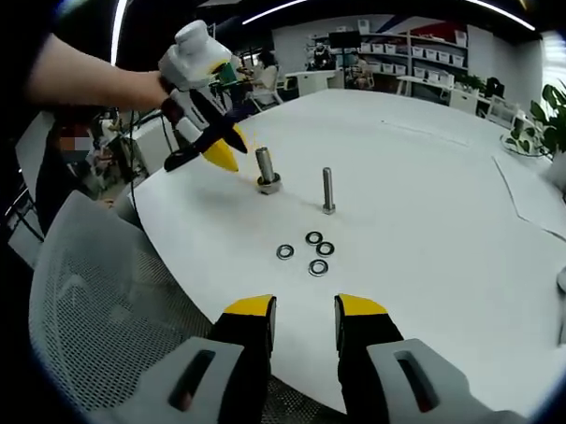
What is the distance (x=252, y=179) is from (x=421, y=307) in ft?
1.020

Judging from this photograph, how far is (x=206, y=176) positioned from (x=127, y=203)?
0.267 meters

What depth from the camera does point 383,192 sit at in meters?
0.254

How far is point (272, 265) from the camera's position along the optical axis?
0.669ft

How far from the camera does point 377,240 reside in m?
0.199

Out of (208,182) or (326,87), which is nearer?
(208,182)

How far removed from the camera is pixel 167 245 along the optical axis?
0.257 metres

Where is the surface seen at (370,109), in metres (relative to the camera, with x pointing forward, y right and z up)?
(0.582, 0.302, 0.364)

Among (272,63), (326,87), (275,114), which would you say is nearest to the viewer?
(275,114)

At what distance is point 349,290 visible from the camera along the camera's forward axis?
16.5 cm

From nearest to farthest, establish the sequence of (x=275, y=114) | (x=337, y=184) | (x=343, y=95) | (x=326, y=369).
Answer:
(x=326, y=369)
(x=337, y=184)
(x=275, y=114)
(x=343, y=95)

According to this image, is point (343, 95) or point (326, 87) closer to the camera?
point (343, 95)

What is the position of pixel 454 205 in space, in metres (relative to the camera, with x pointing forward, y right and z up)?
(0.204, 0.244, 0.008)

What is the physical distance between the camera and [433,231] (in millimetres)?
187

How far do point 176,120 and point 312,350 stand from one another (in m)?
0.278

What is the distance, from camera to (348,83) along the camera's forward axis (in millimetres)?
3362

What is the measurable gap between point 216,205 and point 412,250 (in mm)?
280

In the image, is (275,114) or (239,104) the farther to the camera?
(239,104)

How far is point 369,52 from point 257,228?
5.626 metres

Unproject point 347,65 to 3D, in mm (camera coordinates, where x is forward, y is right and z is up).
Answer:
(3077, 1271, 3021)

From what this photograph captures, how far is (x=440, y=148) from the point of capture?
0.327m

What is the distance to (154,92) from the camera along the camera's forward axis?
0.168 metres

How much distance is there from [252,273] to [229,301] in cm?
3.9
